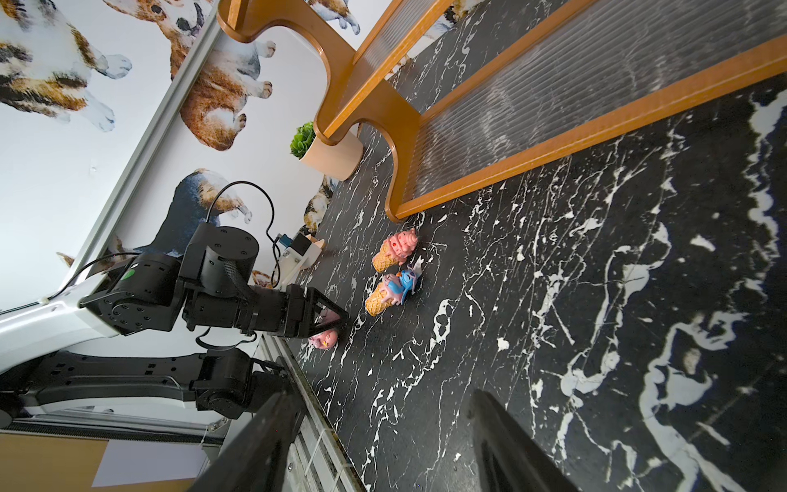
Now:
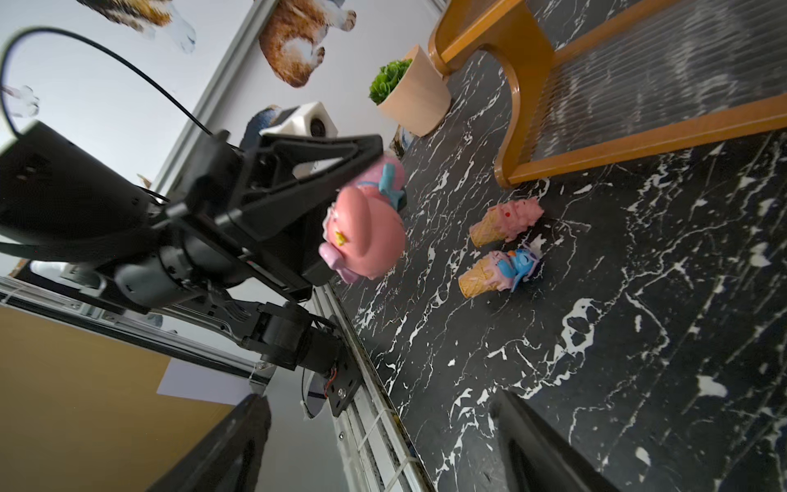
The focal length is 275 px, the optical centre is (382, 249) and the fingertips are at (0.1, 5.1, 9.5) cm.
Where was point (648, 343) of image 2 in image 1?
[475, 323]
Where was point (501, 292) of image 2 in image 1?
[398, 306]
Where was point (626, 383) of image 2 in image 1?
[466, 355]
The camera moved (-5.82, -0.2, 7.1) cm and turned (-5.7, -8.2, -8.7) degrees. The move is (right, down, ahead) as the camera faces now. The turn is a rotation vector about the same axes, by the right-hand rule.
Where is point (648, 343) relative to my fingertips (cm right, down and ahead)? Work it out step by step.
In image 1: (475, 323)
Lens distortion: small
Without the rotation = (475, 323) rotated by (5.7, 8.2, 8.7) degrees = (507, 314)
Shift in x = 507 - 648 = -141 px
Pixels from centre = 507 - 382 = 125 px
Depth = (focal length × move right - pixels from centre × move ahead) / shift = (275 × (-5.82) - 125 × 7.1) / (-141) = (-1600.5 - 887.5) / (-141) = -2488 / (-141) = 17.6 cm
Right of the camera ≈ 17.1 cm
Down from the camera ≈ 5.6 cm
From the fingertips = (right, down, depth) - fingertips = (17.1, 5.6, 17.6) - (0.1, 5.1, 9.5) = (17.0, 0.5, 8.1) cm
Between the fingers? no
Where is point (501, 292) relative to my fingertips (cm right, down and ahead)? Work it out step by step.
In image 1: (398, 306)
Lens distortion: small
Without the rotation = (398, 306) rotated by (5.7, 8.2, 8.7) degrees = (431, 283)
Shift in x = 431 - 501 = -70 px
Pixels from centre = 431 - 382 = 49 px
Depth = (focal length × move right - pixels from centre × move ahead) / shift = (275 × (-5.82) - 49 × 7.1) / (-70) = (-1600.5 - 347.9) / (-70) = -1948.4 / (-70) = 27.8 cm
Right of the camera ≈ 12.1 cm
Down from the camera ≈ 4.1 cm
From the fingertips = (right, down, depth) - fingertips = (12.1, 4.1, 27.8) - (0.1, 5.1, 9.5) = (12.0, -1.0, 18.3) cm
Between the fingers? no
